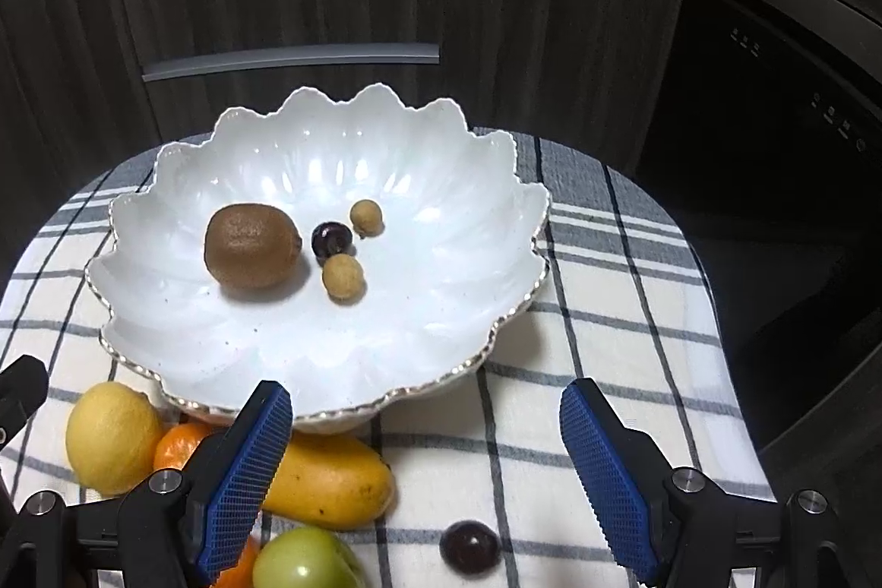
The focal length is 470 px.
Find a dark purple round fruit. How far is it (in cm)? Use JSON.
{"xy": [470, 549], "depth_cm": 17.8}
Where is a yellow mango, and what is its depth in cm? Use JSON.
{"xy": [331, 481], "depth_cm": 18.9}
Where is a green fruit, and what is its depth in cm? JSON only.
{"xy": [310, 583], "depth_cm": 14.8}
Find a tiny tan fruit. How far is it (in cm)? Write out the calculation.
Location: (343, 282)
Edge pixels: (336, 254), (349, 300)
Span in the image = √((349 − 336)² + (300 − 254)²) = 48 px
Actual span ≈ 2.9 cm
Depth = focal length × actual span ÷ span in the image = 470 × 2.9 ÷ 48 = 28.4 cm
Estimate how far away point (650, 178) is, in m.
0.813
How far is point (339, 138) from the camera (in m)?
0.366
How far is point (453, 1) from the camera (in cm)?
68.0
